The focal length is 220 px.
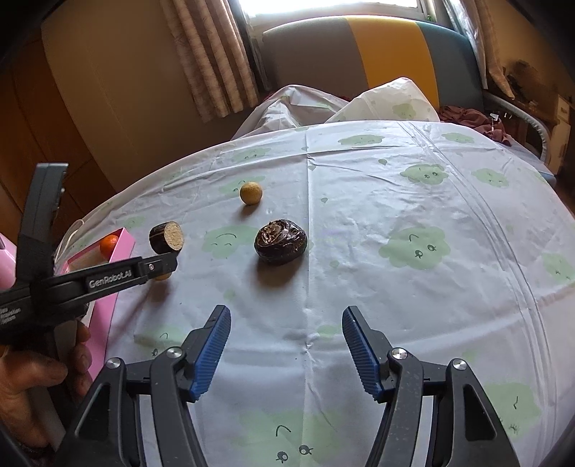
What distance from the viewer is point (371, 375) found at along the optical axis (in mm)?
69

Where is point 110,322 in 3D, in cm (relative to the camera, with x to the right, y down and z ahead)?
(-19.8, 8.1, 18.2)

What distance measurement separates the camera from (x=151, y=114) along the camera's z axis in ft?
3.167

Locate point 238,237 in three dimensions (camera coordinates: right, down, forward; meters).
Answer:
(-0.048, -0.014, 0.220)

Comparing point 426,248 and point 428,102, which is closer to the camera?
point 426,248

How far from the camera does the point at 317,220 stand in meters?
0.206

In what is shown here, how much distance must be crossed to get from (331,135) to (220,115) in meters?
0.779

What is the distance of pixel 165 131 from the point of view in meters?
1.062

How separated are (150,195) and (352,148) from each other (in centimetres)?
36.2

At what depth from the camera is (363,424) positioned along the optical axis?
0.090 meters

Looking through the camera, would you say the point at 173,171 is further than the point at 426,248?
Yes

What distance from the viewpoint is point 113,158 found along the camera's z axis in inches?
45.83

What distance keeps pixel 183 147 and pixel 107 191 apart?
833 mm

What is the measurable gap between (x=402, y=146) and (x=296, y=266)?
0.246m

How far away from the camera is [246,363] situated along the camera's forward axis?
133 mm

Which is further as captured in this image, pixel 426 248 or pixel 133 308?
pixel 133 308

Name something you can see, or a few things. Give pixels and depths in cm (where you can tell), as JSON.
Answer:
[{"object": "sofa", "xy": [377, 58]}, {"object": "dark wrinkled fruit", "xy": [280, 241], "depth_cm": 17.0}]

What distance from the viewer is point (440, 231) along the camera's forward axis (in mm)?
160
